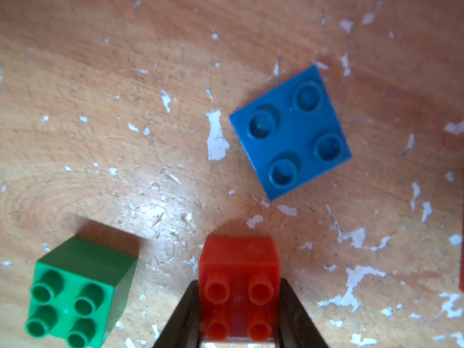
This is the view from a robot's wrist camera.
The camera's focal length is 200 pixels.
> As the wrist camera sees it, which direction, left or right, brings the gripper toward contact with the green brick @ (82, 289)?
left
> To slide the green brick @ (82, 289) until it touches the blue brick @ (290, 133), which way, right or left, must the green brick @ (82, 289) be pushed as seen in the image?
right
